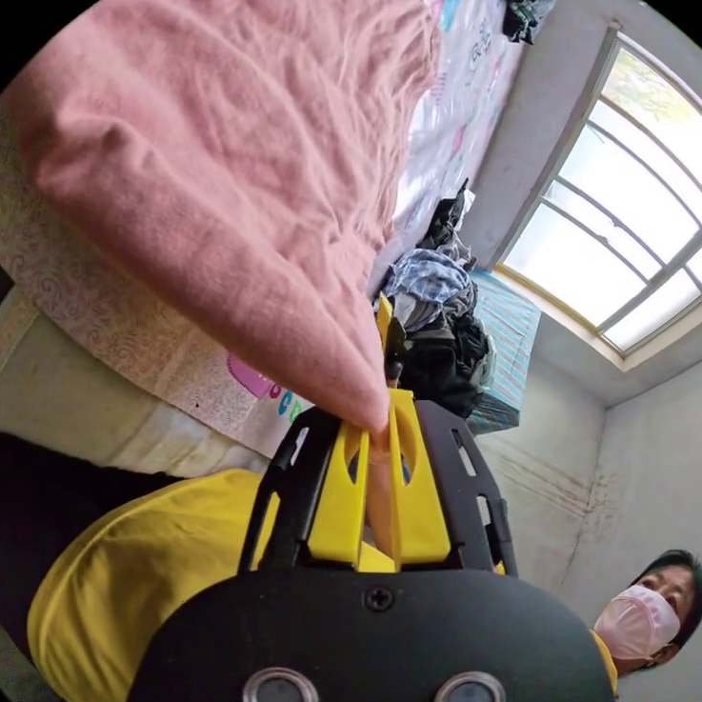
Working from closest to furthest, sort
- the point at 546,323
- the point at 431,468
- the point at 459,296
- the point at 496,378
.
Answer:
the point at 431,468, the point at 459,296, the point at 496,378, the point at 546,323

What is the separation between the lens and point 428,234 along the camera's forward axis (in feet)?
2.977

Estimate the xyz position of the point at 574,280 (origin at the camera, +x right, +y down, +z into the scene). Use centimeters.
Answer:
(193.7, -71.1, 182.6)

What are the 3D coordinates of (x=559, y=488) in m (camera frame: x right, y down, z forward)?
(1.945, 1.201, 1.775)

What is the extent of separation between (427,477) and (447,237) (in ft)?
3.428

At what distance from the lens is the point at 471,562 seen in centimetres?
4.7

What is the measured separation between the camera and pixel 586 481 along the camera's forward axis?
1.776 metres

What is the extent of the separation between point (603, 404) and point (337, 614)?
3533mm

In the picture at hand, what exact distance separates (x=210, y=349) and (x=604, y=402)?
3.508 m

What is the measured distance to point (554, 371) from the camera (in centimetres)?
227.6

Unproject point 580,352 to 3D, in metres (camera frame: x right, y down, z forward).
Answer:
(2.155, -0.073, 1.960)

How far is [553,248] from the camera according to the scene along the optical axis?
1771 millimetres

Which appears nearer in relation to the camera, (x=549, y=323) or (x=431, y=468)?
(x=431, y=468)

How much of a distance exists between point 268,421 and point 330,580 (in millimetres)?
321

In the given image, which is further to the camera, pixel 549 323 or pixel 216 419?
pixel 549 323

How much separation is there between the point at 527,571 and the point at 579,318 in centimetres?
235.9

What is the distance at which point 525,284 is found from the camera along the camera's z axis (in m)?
2.090

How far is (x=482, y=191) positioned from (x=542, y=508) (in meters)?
2.649

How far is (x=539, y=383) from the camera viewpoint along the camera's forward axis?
2.227m

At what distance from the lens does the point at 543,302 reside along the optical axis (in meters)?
2.013

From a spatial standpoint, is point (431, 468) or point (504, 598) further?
point (431, 468)

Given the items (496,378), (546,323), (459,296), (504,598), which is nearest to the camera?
(504,598)

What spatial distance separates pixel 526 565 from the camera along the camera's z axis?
4.858ft
